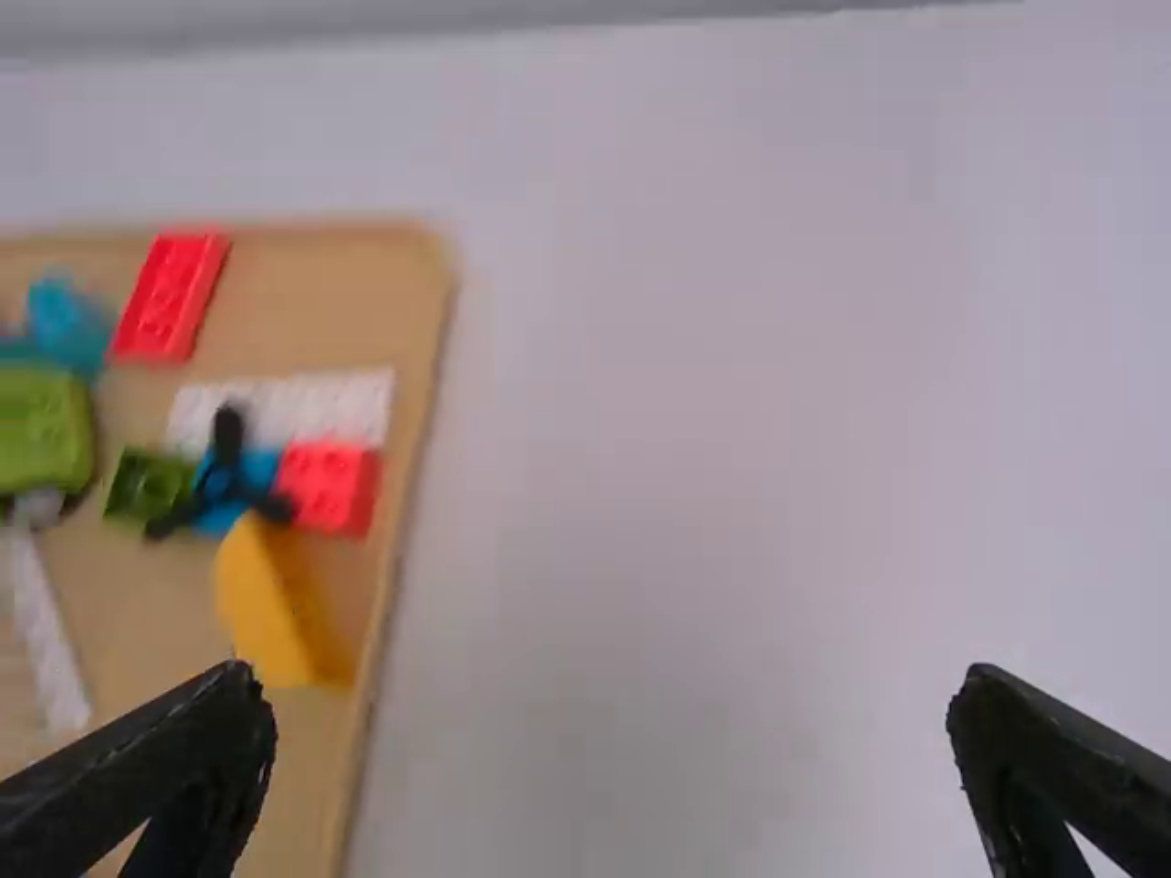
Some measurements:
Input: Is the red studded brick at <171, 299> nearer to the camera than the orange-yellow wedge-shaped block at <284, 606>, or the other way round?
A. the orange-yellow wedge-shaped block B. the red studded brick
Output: A. the orange-yellow wedge-shaped block
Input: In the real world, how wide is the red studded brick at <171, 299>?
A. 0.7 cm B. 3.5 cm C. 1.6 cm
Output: B. 3.5 cm
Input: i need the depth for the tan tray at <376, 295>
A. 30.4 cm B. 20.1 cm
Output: A. 30.4 cm
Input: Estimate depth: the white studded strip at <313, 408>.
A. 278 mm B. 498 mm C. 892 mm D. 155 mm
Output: A. 278 mm
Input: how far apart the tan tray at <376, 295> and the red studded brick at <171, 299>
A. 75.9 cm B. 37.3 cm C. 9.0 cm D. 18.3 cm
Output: C. 9.0 cm
